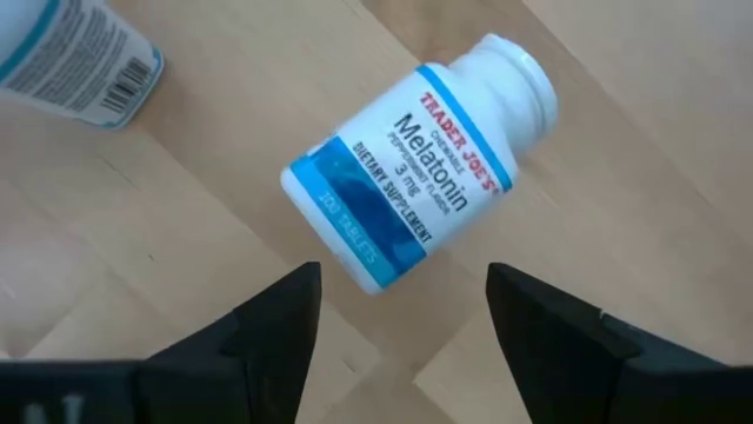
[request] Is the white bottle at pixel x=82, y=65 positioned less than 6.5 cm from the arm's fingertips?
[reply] No.
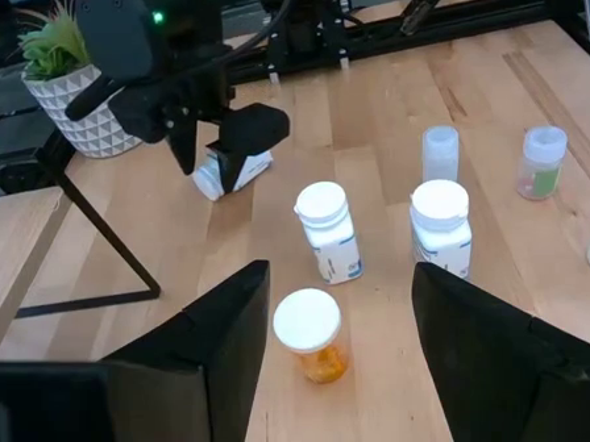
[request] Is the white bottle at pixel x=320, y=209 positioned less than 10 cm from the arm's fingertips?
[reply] No.
